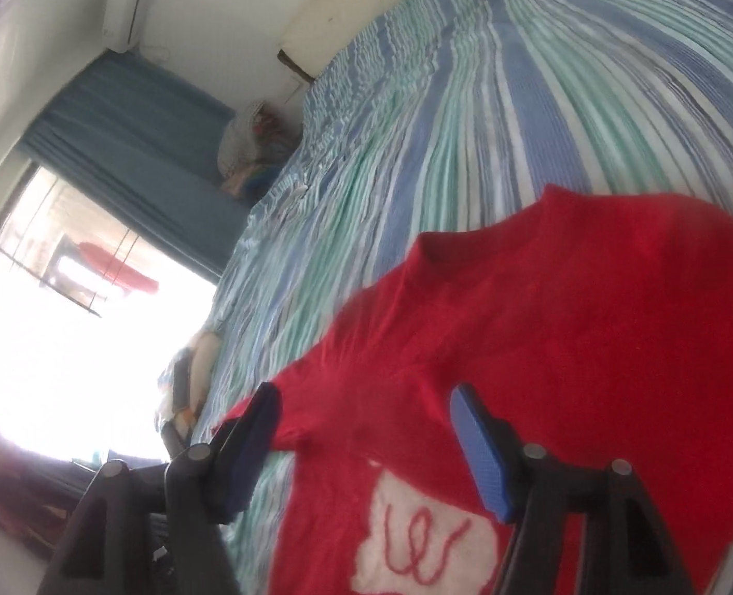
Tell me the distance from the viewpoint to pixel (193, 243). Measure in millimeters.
Around 1704 mm.

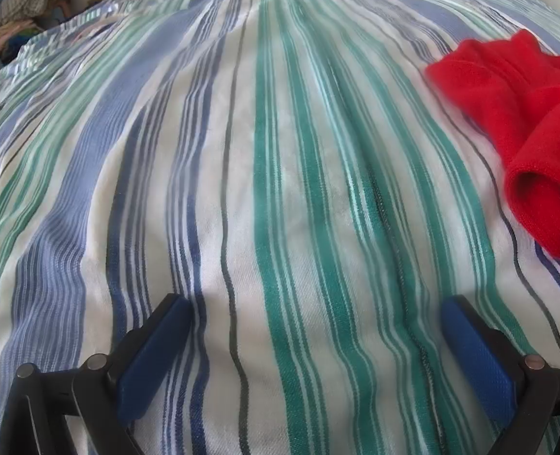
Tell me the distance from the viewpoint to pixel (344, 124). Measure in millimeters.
Around 130 mm.

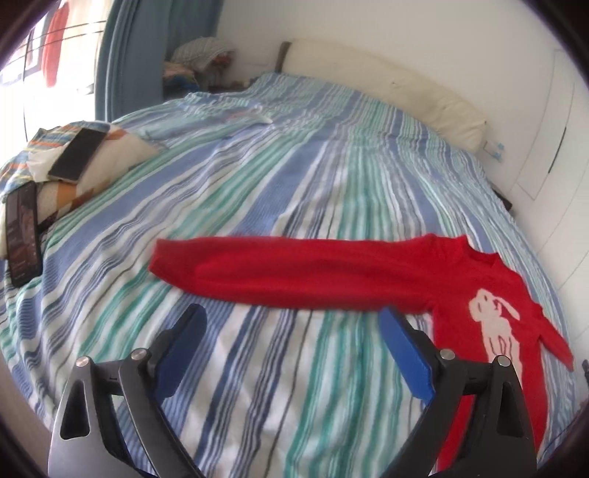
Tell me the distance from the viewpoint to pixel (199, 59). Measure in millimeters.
Around 1215 mm.

